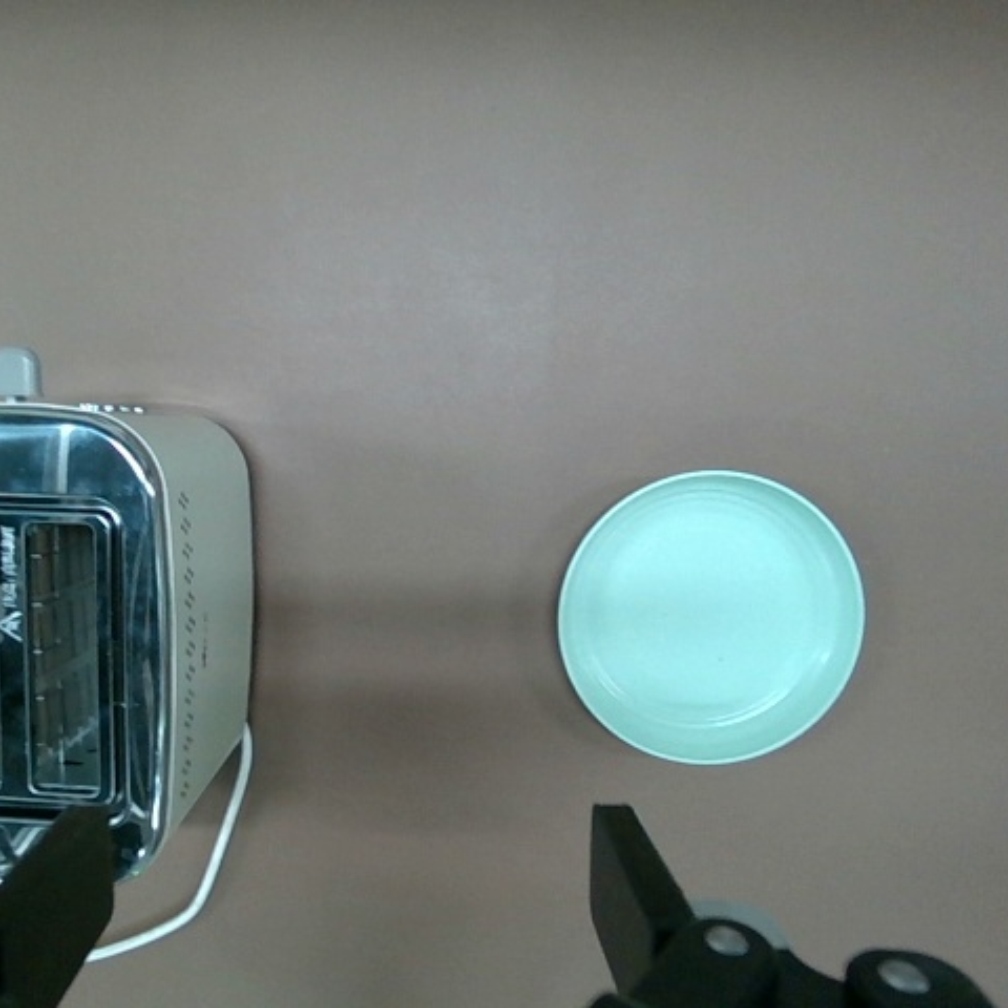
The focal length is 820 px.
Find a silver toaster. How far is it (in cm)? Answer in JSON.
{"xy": [53, 631], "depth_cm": 42.0}
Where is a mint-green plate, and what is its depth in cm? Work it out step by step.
Pixel: (710, 614)
Edges: (557, 618), (864, 618)
Apparent size = 864 - 557 = 307 px
Physical size: about 20.2 cm
Distance from the camera = focal length * physical size / apparent size = 820 * 20.2 / 307 = 54.0 cm
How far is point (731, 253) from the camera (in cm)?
53.3
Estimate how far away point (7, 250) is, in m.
0.566
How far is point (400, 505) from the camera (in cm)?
56.7
